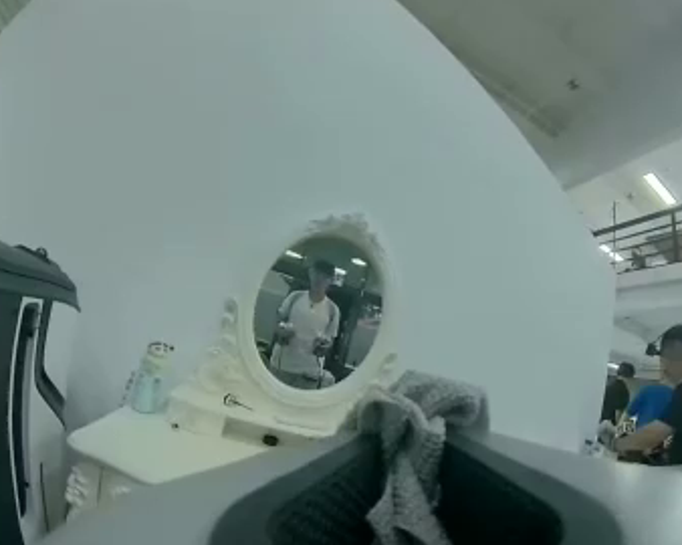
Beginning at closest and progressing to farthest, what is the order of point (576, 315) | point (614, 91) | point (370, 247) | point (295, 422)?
point (295, 422)
point (370, 247)
point (576, 315)
point (614, 91)

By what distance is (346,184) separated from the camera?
1.156 m

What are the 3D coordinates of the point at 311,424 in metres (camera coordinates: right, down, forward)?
(-0.109, 0.506, 0.960)

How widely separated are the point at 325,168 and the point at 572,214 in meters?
1.444

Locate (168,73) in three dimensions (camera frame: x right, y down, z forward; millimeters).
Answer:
(-721, -796, 1076)

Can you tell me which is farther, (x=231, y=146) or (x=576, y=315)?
(x=576, y=315)

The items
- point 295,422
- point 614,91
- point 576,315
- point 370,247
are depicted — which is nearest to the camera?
point 295,422

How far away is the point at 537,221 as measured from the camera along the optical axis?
1381 mm

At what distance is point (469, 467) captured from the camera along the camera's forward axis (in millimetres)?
76

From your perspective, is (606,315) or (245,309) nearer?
(245,309)

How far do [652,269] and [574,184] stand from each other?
229.7 centimetres

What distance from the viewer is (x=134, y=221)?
3.165 ft

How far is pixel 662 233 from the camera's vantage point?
2419mm

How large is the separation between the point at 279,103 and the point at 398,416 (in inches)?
51.52

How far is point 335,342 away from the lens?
3.614 feet

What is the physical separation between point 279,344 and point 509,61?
4978 mm

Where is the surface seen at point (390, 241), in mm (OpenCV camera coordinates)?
(188, -122, 1158)

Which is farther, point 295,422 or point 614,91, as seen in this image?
point 614,91

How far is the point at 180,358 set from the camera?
931 mm

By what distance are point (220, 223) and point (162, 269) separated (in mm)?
245

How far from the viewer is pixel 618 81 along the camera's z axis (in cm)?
283.0

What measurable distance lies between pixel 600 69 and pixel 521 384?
4.652 meters

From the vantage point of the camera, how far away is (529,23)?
2920 millimetres
